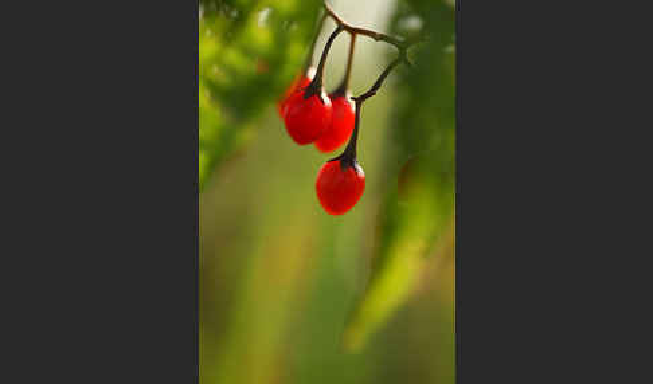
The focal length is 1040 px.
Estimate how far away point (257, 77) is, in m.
0.17
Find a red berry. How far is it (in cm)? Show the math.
Location: (337, 124)
Edges: (325, 152), (348, 94)
Apparent size = sqrt((348 - 325)**2 + (152 - 94)**2) = 62 px
Real size ~ 1.1 cm
Depth = focal length * real size / apparent size = 1040 * 1.1 / 62 = 18.5 cm
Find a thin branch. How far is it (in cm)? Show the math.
Location: (320, 67)
Edges: (308, 97), (337, 26)
Apparent size = sqrt((337 - 308)**2 + (97 - 26)**2) = 77 px
Real size ~ 1.4 cm
Depth = focal length * real size / apparent size = 1040 * 1.4 / 77 = 18.9 cm
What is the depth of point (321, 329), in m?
0.23
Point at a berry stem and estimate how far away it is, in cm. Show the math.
Location: (359, 105)
Edges: (340, 165), (402, 50)
Apparent size = sqrt((402 - 340)**2 + (165 - 50)**2) = 131 px
Real size ~ 2.4 cm
Depth = focal length * real size / apparent size = 1040 * 2.4 / 131 = 19.1 cm
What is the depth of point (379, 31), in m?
0.18
